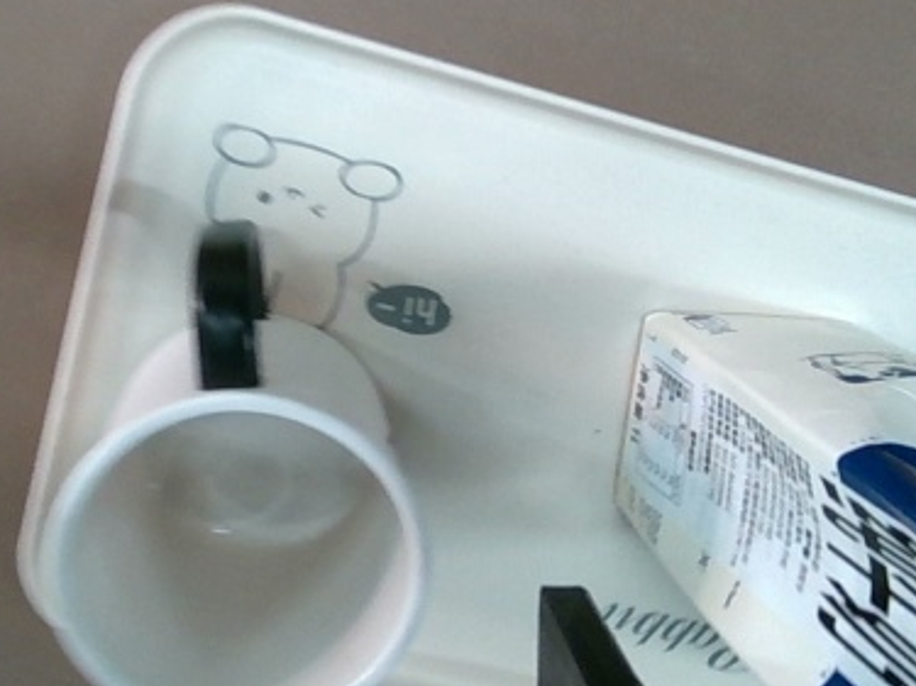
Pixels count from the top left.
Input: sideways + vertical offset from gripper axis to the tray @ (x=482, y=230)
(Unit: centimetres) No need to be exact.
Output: right 6 and up 6
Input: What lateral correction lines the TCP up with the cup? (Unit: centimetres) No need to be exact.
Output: left 2
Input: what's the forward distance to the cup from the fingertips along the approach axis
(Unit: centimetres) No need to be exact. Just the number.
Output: 15
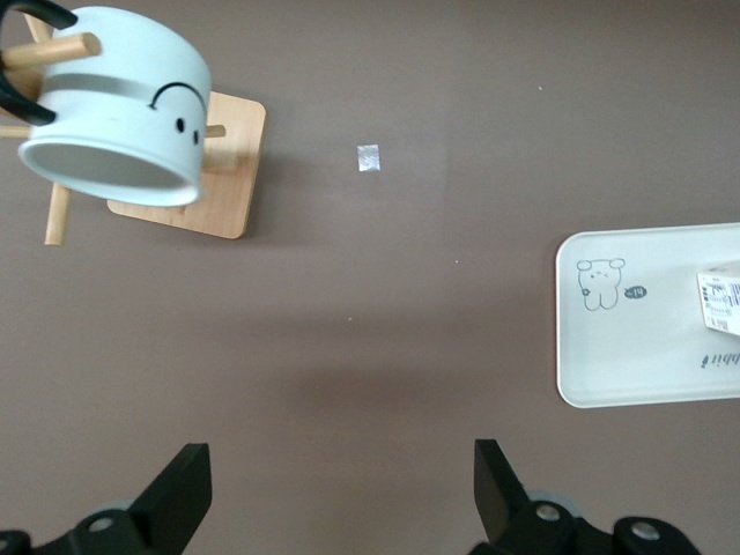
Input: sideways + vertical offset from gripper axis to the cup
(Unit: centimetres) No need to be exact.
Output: left 12 and up 14
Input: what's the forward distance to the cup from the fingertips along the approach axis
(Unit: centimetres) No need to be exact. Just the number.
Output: 7
